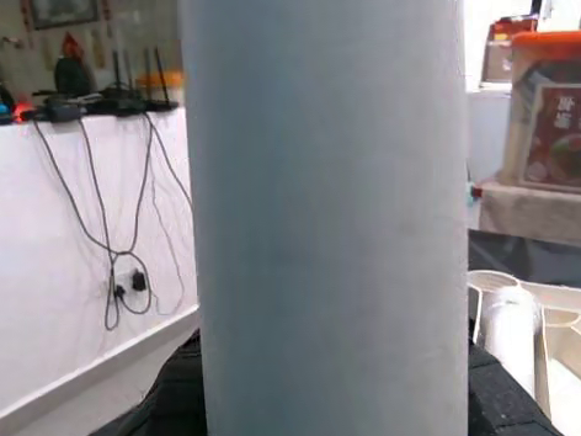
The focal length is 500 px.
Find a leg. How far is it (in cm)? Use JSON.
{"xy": [325, 248], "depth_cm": 5.7}
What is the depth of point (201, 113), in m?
0.063
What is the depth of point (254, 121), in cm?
5.7
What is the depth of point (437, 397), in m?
0.061
